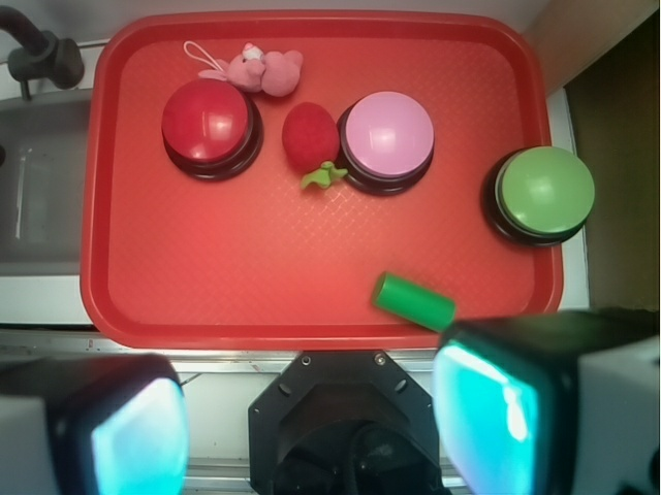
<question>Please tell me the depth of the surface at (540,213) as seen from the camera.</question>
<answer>26.0cm</answer>
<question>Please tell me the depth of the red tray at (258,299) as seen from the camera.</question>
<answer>29.6cm</answer>
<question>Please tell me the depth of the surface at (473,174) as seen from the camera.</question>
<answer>30.8cm</answer>
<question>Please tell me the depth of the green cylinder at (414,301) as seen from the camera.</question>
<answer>27.0cm</answer>
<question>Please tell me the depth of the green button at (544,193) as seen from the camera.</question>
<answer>26.0cm</answer>
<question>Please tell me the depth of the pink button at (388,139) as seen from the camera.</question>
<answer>27.4cm</answer>
